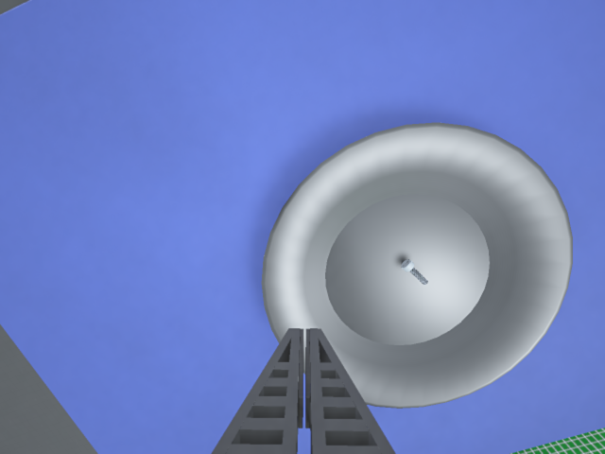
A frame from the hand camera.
The plate near (451, 235) has a depth from the camera of 228 mm.
The bolt near (413, 270) has a depth from the camera of 228 mm.
Point (8, 122) has a depth from the camera of 208 mm.
Point (162, 319) has a depth from the camera of 251 mm.
Point (237, 151) has a depth from the camera of 214 mm.
Point (603, 242) has a depth from the camera of 234 mm.
From the camera's viewpoint, the closer of point (223, 271) and point (183, 33) is point (183, 33).
The depth of point (473, 202) is 218 mm.
